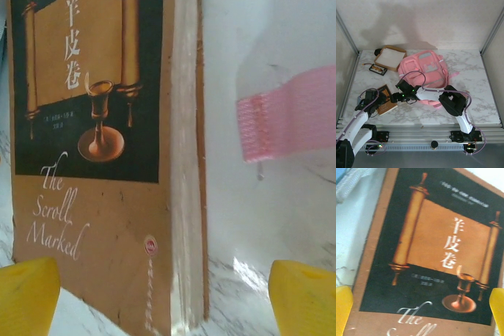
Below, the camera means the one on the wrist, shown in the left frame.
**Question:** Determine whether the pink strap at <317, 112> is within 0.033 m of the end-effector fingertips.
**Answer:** No.

